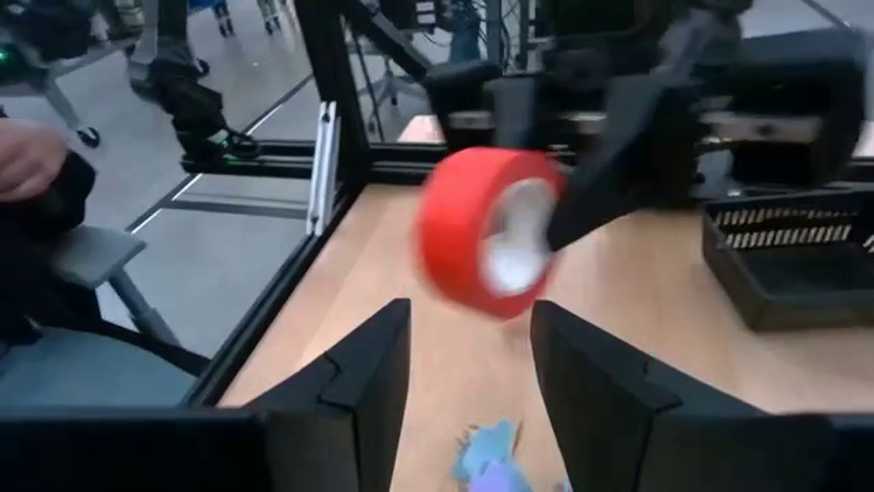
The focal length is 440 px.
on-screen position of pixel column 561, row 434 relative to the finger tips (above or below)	below
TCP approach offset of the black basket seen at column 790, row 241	275 mm
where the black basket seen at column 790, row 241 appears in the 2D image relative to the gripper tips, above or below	above
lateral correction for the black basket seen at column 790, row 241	right
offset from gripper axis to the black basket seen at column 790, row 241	307 mm to the right, then 79 mm down
